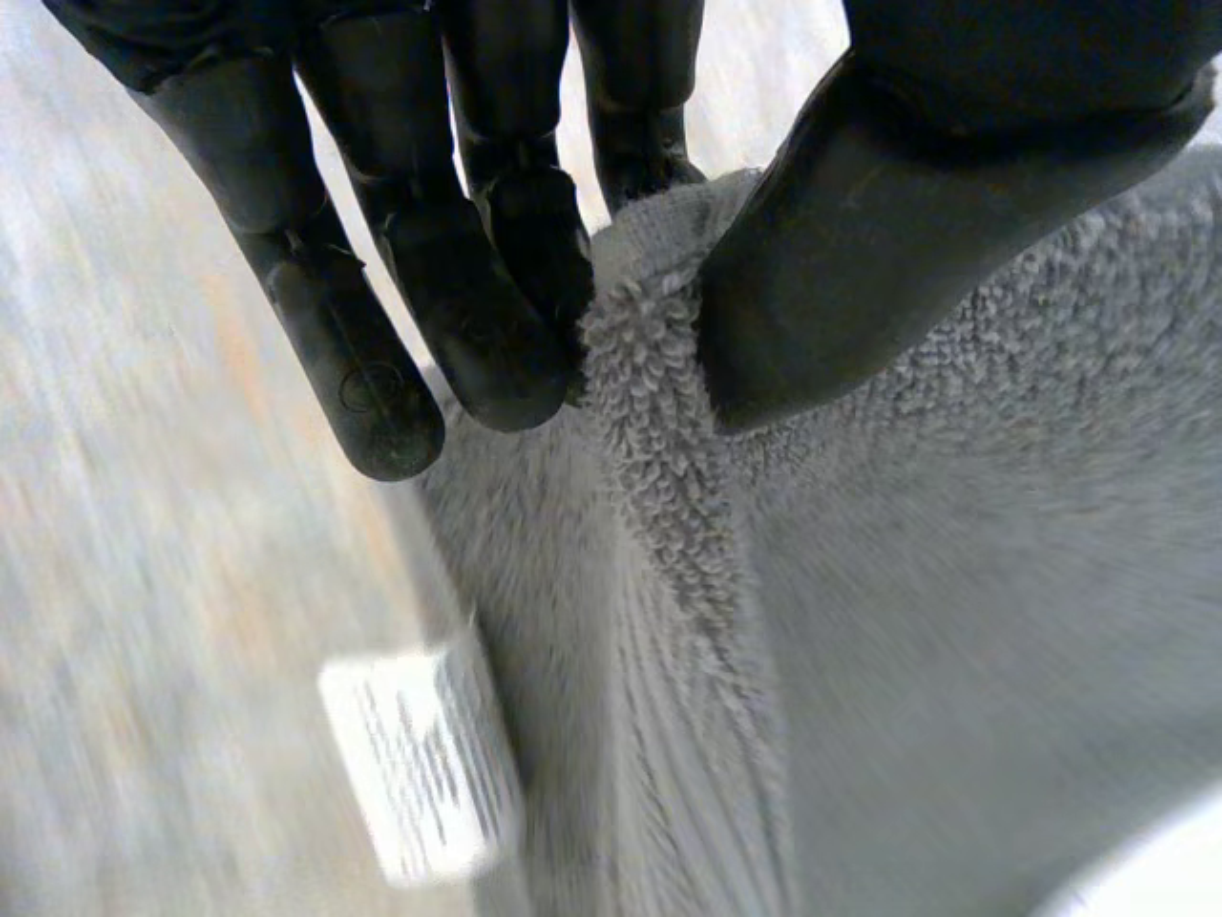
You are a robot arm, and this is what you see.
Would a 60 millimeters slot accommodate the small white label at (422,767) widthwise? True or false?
false
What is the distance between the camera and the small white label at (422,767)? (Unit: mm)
about 485 millimeters
